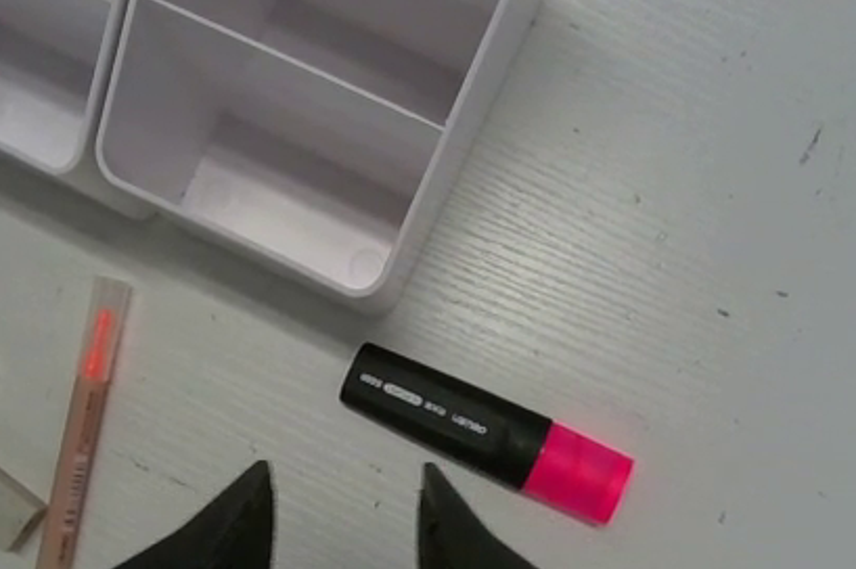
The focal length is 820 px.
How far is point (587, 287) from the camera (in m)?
0.300
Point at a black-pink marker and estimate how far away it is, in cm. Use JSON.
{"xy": [459, 419], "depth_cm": 29.0}
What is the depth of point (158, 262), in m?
0.312
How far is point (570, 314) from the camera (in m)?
0.300
